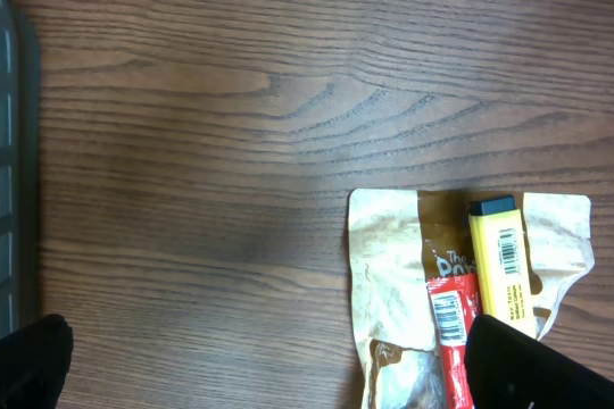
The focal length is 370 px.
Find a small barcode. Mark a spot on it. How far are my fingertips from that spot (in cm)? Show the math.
Where the fingertips would meet: pixel (257, 335), depth ≈ 9.5 cm
Small barcode: pixel (507, 234), depth ≈ 20.3 cm
Ahead = object depth − fingertip depth = 20.3 − 9.5 = 10.8 cm
Right of the fingertips ≈ 13.7 cm
Down from the fingertips ≈ -1.8 cm
Straight-line distance = √(ahead² + right² + down²) = √(10.8² + 13.7² + (-1.8)²) = 17.5 cm
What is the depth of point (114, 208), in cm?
24.5
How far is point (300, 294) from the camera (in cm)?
25.5
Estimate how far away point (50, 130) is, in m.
0.236
